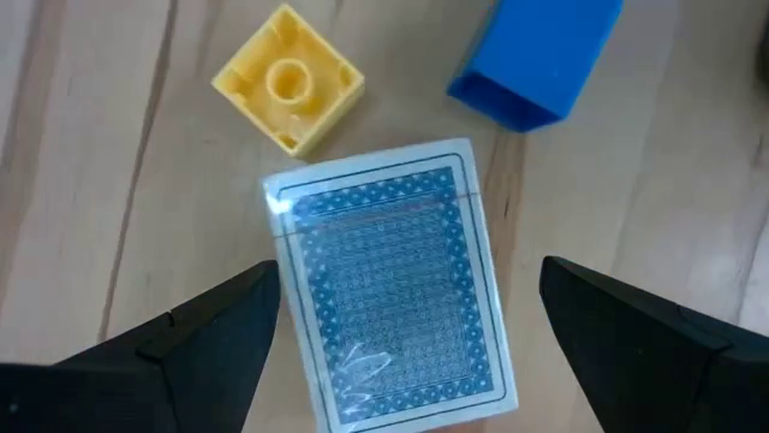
To guide a person at the camera from the blue block near (542, 60) to the yellow block near (288, 78), do I say go right or left?
Answer:
left
Because of the blue block near (542, 60), which side of the frame is the risky lane, right or left?
Answer:
right
